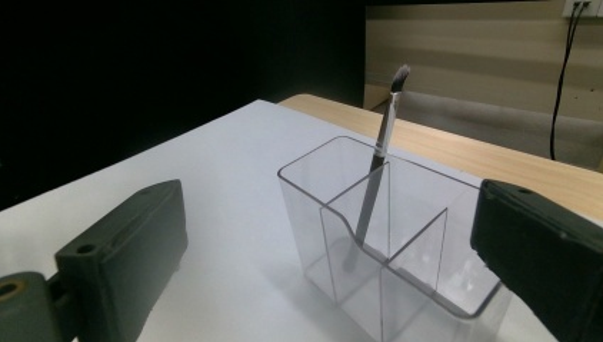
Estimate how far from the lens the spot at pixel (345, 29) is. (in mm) I'd estimate 1147 millimeters.
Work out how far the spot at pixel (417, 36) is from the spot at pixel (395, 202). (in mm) About 1395 millimeters, straight-line.
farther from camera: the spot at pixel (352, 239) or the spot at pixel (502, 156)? The spot at pixel (502, 156), it's more distant.
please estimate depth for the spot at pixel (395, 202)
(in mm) Its depth is about 208 millimeters.
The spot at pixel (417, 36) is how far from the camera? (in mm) 1373 millimeters.
